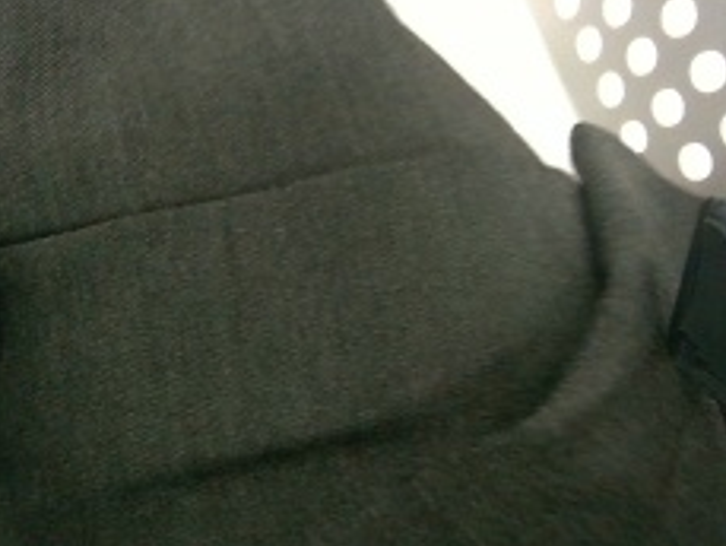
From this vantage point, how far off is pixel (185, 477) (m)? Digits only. 0.083
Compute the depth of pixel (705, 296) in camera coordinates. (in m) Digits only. 0.089
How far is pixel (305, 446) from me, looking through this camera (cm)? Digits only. 8.5
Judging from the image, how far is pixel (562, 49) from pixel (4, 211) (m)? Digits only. 0.188
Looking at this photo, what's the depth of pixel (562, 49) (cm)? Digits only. 22.5
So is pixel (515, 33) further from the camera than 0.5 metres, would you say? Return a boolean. false
